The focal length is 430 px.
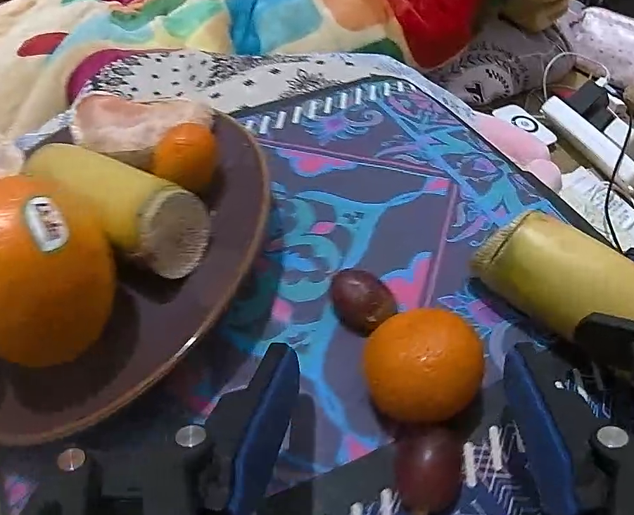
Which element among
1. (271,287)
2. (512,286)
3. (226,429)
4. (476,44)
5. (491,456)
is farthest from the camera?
(476,44)

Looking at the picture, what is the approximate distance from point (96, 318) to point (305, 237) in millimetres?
92

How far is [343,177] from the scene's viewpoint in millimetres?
208

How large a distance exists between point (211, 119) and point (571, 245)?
175 mm

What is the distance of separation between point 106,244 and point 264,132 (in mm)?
126

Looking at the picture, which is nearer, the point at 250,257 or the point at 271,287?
the point at 250,257

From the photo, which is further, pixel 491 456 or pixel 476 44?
pixel 476 44

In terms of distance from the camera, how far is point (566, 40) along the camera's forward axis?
60.9 cm

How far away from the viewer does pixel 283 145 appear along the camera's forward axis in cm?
22.8

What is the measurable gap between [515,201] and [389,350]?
113 millimetres

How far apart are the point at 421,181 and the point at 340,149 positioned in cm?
4.8

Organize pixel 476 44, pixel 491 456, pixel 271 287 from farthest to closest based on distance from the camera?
pixel 476 44 → pixel 271 287 → pixel 491 456

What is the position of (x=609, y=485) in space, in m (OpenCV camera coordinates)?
(0.049, 0.042, 0.055)

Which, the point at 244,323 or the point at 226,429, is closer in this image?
the point at 226,429

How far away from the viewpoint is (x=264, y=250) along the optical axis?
180mm

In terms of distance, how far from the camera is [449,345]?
11.4 centimetres

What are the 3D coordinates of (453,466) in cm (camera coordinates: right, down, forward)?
(3.6, 5.9, 10.7)

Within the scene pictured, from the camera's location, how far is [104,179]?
158 millimetres

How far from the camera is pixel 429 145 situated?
218mm

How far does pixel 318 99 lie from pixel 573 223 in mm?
163

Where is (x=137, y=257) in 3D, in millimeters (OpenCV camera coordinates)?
(-65, 0, 146)

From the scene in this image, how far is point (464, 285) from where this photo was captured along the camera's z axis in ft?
0.53

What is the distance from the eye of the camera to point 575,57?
0.66 meters
